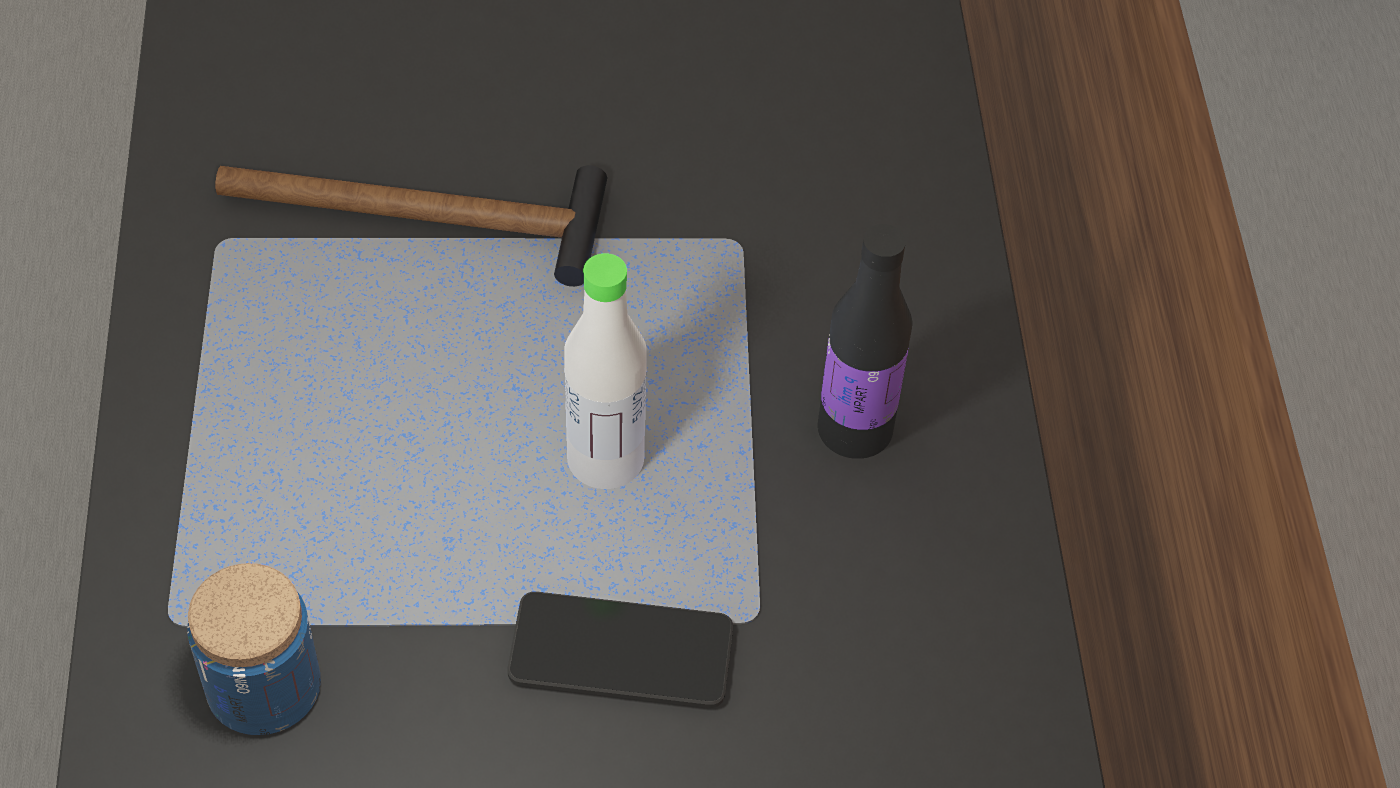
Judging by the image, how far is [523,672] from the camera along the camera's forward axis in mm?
1617

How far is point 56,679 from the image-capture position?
2434mm

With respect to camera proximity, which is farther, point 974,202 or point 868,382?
point 974,202

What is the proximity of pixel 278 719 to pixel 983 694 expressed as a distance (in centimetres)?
50.7

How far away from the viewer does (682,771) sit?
5.206 ft

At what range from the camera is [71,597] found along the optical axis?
2.495 metres

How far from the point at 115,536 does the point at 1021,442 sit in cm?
70.2

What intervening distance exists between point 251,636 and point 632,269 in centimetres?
49.7

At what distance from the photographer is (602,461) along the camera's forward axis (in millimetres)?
1691

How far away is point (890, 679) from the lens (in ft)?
5.365

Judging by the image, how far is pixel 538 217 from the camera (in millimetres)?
1848

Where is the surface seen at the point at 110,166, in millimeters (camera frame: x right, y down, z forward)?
(-756, -292, 2866)

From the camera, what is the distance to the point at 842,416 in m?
1.709

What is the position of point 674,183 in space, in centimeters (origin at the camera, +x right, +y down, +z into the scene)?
(-2.2, -18.0, 190.9)

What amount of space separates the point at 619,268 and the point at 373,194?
379 millimetres

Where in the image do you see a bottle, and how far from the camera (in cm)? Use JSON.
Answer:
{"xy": [605, 381], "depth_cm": 160.9}

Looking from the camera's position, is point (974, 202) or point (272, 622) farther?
point (974, 202)

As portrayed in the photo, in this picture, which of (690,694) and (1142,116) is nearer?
(690,694)

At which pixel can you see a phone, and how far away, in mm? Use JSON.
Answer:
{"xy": [621, 649], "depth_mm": 1631}
